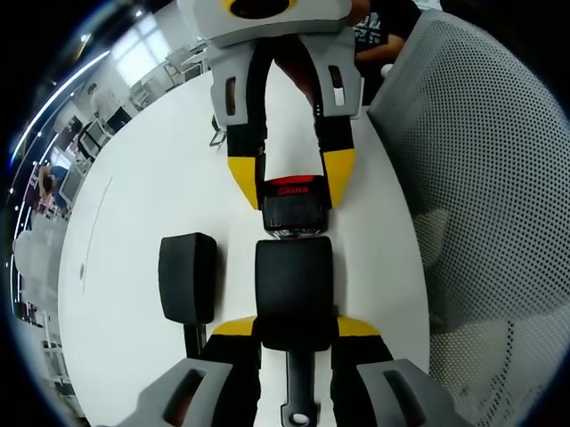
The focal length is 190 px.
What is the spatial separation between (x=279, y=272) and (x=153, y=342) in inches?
6.73

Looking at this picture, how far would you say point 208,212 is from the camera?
0.174m

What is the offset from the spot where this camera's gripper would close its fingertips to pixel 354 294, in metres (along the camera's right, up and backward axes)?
(0.041, 0.008, -0.010)

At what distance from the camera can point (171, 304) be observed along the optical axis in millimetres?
119

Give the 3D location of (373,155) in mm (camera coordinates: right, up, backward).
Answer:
(81, 70, -167)

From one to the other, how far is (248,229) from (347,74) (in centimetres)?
14.0

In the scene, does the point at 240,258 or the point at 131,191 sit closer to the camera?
the point at 240,258

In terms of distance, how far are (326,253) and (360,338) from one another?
54mm

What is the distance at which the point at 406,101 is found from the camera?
0.484 ft

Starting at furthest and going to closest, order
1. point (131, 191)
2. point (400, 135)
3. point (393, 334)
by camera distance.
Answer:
point (131, 191) > point (400, 135) > point (393, 334)

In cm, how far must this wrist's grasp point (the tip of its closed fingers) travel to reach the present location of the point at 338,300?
3.2

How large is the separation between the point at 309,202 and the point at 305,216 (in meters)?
0.011

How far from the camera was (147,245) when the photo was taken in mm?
175

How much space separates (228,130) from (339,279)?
0.133 m

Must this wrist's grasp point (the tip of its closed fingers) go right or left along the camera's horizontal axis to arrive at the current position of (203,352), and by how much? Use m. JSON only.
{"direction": "left", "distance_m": 0.041}

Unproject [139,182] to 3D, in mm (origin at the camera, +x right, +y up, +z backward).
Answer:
(-249, 69, -226)

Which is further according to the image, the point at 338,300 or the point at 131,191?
the point at 131,191

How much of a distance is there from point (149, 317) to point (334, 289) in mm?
193

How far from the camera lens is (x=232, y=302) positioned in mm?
137

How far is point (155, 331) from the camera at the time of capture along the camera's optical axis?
0.442ft

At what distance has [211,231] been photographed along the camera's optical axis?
165 millimetres

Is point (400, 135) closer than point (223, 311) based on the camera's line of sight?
No

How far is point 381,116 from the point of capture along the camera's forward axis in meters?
0.190

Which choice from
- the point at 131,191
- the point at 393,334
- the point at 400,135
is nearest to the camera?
the point at 393,334

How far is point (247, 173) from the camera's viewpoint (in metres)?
0.128

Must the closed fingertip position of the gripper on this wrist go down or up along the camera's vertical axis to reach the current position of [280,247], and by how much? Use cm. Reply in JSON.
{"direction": "up", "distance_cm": 4.4}

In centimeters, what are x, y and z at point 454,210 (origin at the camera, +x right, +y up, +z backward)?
(13.9, 1.3, -11.7)
